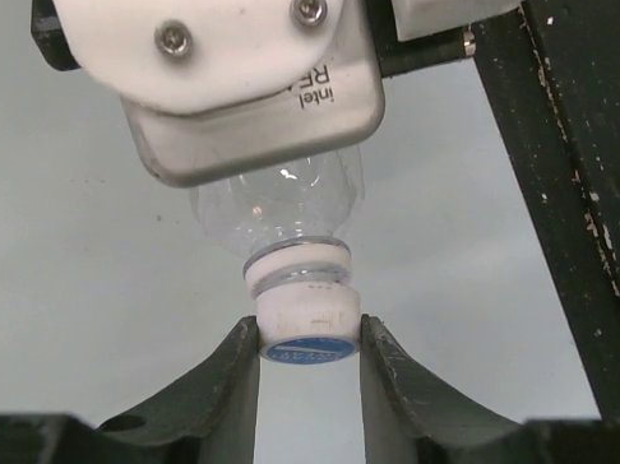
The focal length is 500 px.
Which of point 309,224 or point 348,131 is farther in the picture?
point 309,224

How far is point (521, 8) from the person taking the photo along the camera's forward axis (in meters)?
0.269

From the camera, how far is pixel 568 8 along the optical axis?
10.10 inches

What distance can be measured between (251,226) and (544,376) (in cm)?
25.3

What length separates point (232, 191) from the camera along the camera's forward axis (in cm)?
14.6

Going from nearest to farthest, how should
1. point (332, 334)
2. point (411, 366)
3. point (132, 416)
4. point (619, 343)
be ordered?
point (132, 416), point (411, 366), point (332, 334), point (619, 343)

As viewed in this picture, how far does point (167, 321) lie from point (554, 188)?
306 mm

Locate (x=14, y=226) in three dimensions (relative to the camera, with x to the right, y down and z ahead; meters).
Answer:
(-0.265, -0.005, 0.448)

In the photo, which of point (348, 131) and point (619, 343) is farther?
point (619, 343)

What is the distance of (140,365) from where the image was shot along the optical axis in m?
0.438

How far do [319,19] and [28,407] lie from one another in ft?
1.888

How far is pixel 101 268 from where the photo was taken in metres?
0.424

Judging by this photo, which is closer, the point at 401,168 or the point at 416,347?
the point at 401,168

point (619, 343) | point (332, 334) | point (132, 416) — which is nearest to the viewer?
point (132, 416)

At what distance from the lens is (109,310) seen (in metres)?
0.434

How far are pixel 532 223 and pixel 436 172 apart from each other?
0.064m

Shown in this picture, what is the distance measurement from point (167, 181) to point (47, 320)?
45.2cm

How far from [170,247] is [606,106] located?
0.305 meters

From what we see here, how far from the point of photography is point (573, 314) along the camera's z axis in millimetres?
298

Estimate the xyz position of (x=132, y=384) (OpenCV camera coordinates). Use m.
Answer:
(-0.163, 0.139, 0.449)

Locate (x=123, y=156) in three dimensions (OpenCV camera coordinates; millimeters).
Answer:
(-142, -57, 384)

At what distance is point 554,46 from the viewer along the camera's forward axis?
26.3cm

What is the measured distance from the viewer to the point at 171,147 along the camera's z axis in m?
0.082
